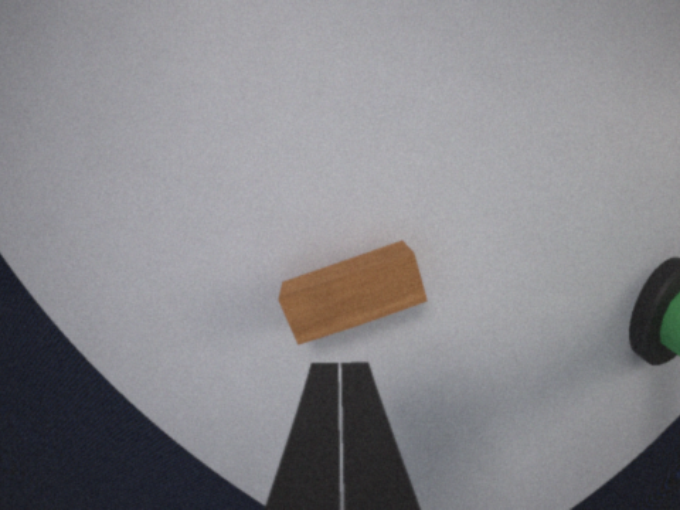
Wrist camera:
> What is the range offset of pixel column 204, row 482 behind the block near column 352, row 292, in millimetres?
887 mm
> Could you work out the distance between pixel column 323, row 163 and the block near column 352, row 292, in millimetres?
66 mm
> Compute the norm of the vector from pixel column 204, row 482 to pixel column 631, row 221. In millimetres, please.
1348 mm
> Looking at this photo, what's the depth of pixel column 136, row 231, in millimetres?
189 mm
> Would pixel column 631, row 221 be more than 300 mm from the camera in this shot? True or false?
false
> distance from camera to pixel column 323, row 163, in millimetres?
187 mm
